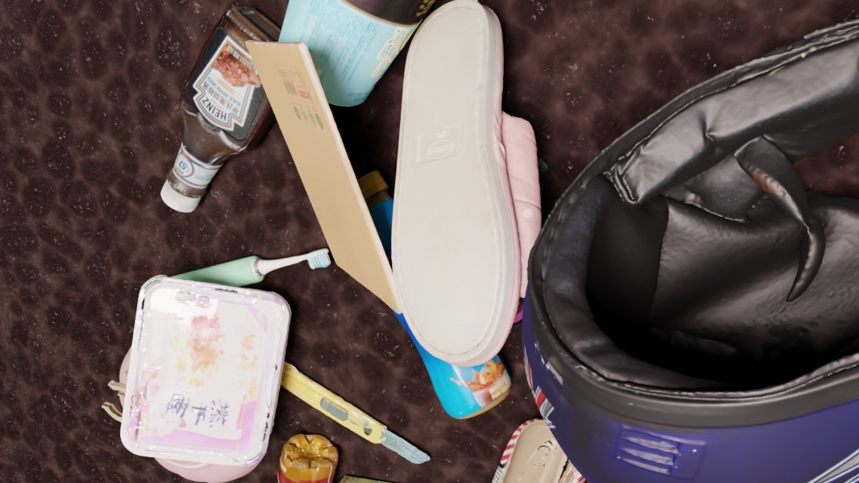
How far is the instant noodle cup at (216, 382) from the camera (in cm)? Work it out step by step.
Edges: (217, 284), (192, 461)
True size ~ 17.2 cm
Size in pixels = sqrt((217 - 192)**2 + (461 - 284)**2) = 179 px
Focal length ~ 740 px
Depth = focal length * true size / size in pixels = 740 * 17.2 / 179 = 71.1 cm
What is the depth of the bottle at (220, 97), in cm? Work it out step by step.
Edges: (238, 6), (192, 211)
True size ~ 18.7 cm
Size in pixels = sqrt((238 - 192)**2 + (211 - 6)**2) = 210 px
Depth = focal length * true size / size in pixels = 740 * 18.7 / 210 = 65.9 cm
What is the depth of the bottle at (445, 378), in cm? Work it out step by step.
Edges: (366, 174), (486, 412)
True size ~ 22.6 cm
Size in pixels = sqrt((486 - 366)**2 + (412 - 174)**2) = 267 px
Depth = focal length * true size / size in pixels = 740 * 22.6 / 267 = 62.6 cm
